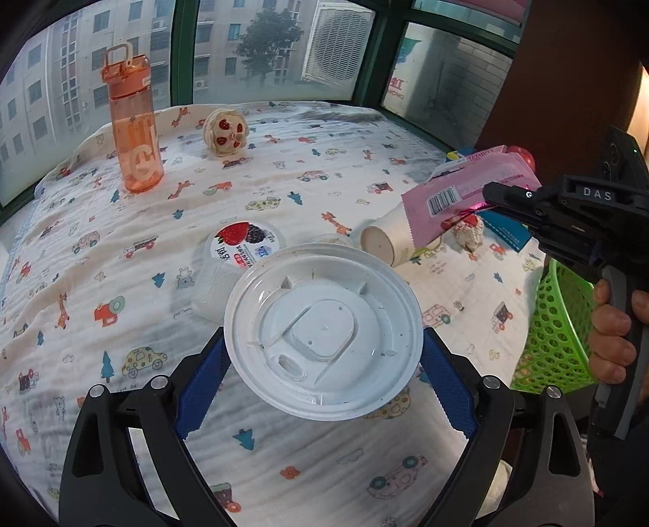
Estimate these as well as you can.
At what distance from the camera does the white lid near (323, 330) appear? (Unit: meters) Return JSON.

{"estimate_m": 0.109}

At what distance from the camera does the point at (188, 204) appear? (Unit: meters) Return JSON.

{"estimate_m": 0.303}

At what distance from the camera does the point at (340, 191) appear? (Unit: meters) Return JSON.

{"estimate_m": 0.383}

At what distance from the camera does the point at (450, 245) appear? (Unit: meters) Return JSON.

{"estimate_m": 0.350}

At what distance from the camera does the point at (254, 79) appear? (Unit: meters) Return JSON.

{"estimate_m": 0.519}

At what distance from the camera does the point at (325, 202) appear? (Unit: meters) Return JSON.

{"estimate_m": 0.357}

